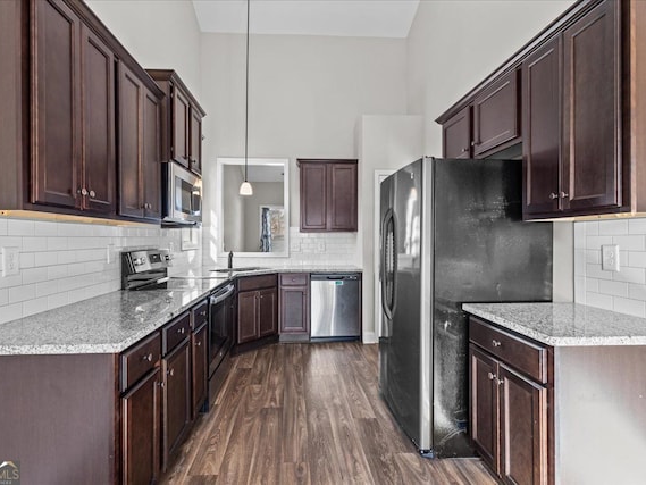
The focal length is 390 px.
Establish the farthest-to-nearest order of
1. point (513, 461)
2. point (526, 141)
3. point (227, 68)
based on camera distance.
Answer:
point (227, 68), point (526, 141), point (513, 461)

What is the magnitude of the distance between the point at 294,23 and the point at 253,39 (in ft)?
1.95

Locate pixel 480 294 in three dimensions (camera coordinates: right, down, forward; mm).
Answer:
(890, 295, 2211)

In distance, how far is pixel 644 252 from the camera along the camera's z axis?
5.97 ft

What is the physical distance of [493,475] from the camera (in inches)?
79.3

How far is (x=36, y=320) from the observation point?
1659 mm

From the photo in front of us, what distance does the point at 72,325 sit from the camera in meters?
1.58

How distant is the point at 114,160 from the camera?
197 cm

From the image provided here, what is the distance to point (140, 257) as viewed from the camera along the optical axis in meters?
2.75

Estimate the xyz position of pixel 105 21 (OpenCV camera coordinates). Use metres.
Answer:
(-1.42, -1.44, 2.46)

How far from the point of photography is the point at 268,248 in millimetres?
5066

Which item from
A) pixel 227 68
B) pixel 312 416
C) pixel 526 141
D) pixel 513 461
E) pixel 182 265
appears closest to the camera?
pixel 513 461

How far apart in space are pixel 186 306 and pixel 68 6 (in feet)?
4.79

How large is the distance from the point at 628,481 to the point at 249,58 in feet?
17.7

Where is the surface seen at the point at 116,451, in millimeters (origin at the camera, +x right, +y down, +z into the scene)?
(-754, 762, 1385)

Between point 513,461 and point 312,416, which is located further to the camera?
point 312,416

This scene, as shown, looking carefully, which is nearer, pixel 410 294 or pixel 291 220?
pixel 410 294

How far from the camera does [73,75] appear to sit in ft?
5.20

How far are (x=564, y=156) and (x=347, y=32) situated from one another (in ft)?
13.9

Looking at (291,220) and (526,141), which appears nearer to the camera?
(526,141)

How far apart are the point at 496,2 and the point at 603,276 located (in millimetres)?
2347

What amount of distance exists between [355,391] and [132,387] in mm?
2049

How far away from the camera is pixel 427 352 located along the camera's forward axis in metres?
2.19
